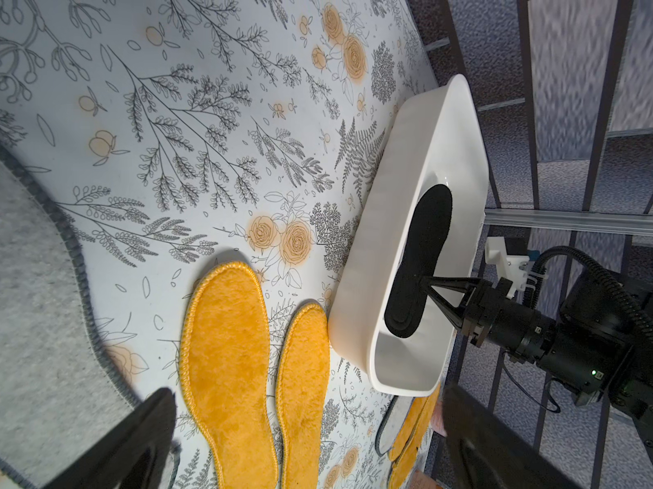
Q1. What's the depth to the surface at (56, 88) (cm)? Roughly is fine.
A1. about 12 cm

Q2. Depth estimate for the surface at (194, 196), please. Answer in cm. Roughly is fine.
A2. about 18 cm

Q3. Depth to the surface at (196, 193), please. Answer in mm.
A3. about 183 mm

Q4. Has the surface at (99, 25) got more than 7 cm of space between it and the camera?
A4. yes

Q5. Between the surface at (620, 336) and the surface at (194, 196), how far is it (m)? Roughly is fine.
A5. about 0.41 m

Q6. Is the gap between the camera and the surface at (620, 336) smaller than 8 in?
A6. no

